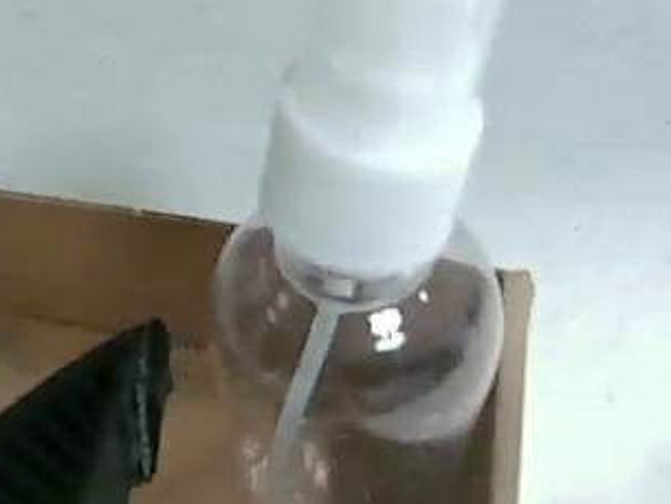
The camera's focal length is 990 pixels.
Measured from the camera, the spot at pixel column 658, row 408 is 0.23 metres away.
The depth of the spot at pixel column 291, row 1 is 0.30 metres.
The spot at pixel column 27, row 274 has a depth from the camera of 0.22 metres.
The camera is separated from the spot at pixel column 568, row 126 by 0.27 metres.
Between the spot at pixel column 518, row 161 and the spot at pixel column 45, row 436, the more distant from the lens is the spot at pixel column 518, row 161.
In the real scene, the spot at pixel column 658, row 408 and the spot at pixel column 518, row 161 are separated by 0.07 metres, point to point.
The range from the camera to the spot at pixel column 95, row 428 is 0.11 metres.
